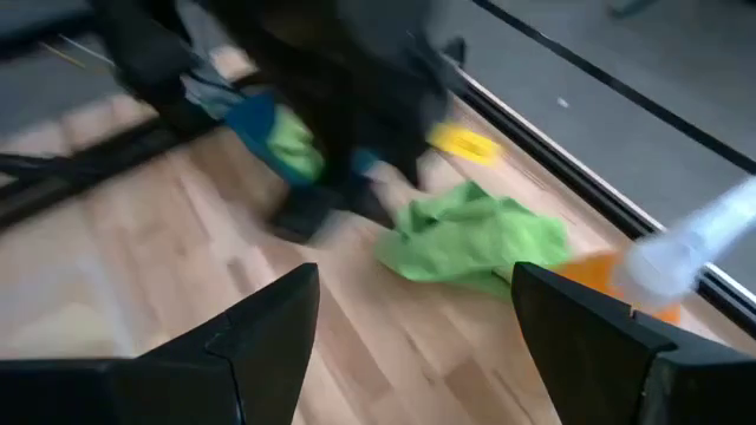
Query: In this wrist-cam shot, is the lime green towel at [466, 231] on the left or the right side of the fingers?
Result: right
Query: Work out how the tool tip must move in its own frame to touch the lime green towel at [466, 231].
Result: 3.0 inches to the right, then 4.4 inches down, then 11.5 inches forward
